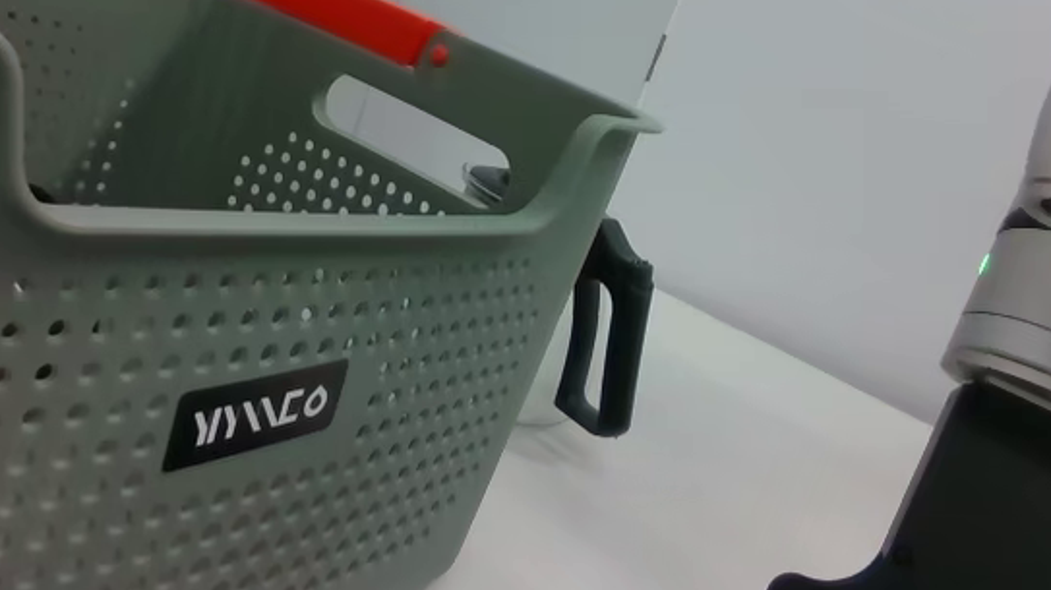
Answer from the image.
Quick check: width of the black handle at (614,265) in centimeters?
3.8
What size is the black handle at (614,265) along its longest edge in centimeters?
10.4
